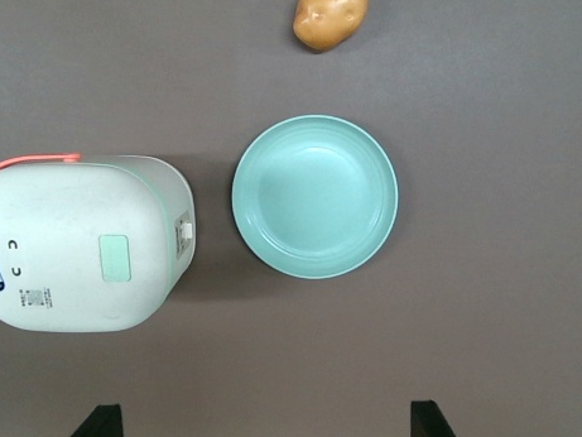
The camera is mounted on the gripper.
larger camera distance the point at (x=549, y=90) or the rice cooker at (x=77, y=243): point at (x=549, y=90)
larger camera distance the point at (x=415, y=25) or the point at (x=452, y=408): point at (x=452, y=408)
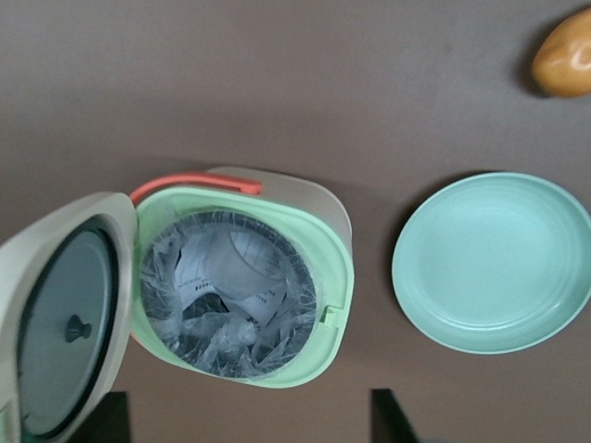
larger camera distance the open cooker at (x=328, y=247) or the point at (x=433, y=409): point at (x=433, y=409)
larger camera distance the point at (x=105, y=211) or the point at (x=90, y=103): point at (x=90, y=103)
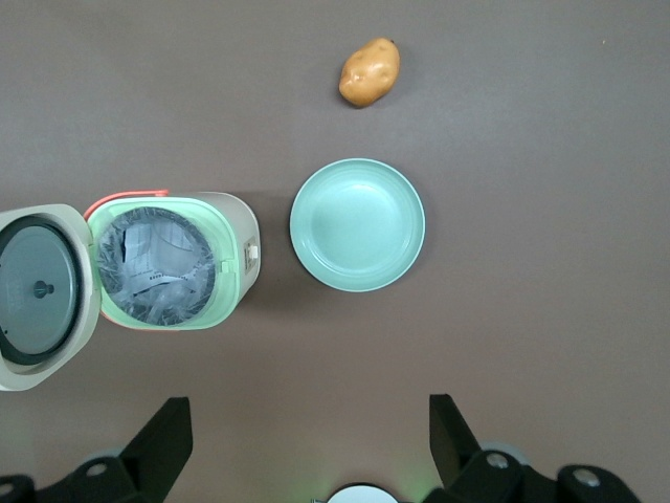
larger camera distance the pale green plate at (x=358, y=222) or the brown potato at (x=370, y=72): pale green plate
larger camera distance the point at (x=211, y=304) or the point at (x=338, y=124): point at (x=338, y=124)
